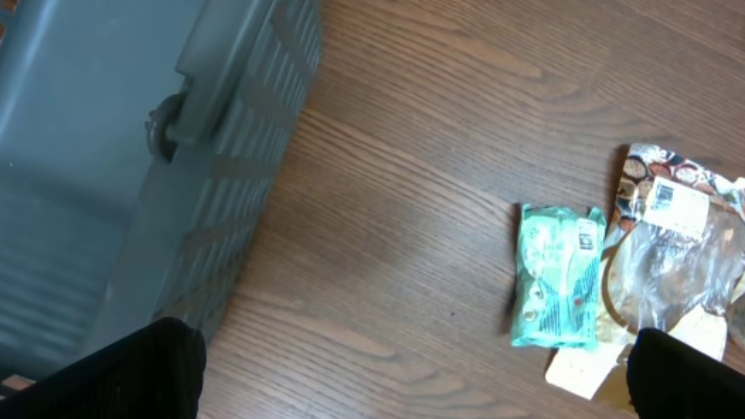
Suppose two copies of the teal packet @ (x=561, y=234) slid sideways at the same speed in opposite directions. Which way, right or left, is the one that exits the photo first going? right
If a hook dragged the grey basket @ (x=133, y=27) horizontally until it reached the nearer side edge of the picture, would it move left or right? left
